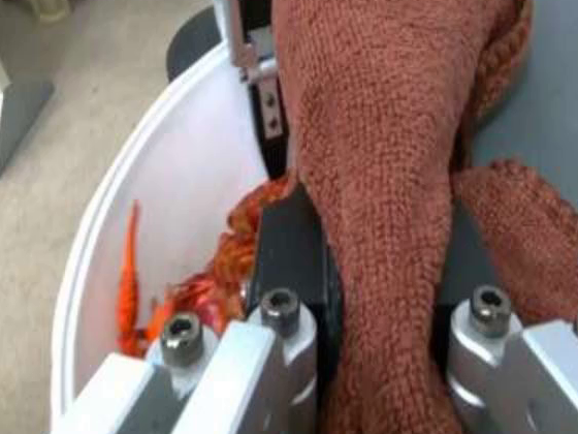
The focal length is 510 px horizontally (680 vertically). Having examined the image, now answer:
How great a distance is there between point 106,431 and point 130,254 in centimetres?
20.3

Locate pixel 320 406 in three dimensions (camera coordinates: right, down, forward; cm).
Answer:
(0.7, 2.8, 10.1)

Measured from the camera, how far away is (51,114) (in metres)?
1.353

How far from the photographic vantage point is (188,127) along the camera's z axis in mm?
295

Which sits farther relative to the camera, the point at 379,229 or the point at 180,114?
the point at 180,114

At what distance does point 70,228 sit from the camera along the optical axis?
3.635ft

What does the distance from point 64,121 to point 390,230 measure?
4.522 feet

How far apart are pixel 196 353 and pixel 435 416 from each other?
4.3cm

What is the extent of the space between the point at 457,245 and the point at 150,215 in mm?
207

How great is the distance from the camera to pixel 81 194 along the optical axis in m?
1.168

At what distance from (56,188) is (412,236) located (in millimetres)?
1228

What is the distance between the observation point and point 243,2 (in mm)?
266

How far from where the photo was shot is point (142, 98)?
4.360 ft

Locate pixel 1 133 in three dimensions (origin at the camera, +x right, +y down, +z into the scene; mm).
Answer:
(-700, -154, 1254)

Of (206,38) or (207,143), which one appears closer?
(207,143)

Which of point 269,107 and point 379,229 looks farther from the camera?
point 269,107

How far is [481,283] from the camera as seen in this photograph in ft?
0.325

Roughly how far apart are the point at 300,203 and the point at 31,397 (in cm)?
94.1

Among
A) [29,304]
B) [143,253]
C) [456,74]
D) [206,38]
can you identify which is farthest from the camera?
[206,38]

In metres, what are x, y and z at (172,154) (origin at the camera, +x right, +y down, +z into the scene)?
(-0.066, -0.027, 0.291)

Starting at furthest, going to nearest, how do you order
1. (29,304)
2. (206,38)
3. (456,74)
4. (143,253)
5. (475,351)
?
(206,38)
(29,304)
(143,253)
(456,74)
(475,351)

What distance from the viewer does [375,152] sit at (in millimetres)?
109

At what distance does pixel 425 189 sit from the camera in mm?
107
